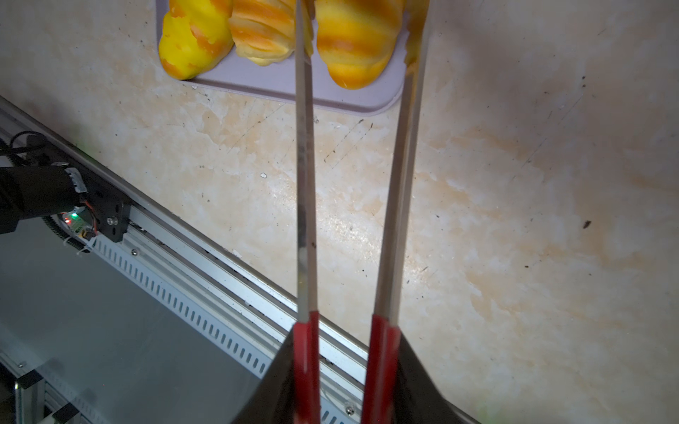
To bring the yellow bun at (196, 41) and the gripper together by moving only the gripper, which way should it go in the camera view: right or left? Answer: left
Which side of the image is free of the yellow bun, left or right? Answer: right
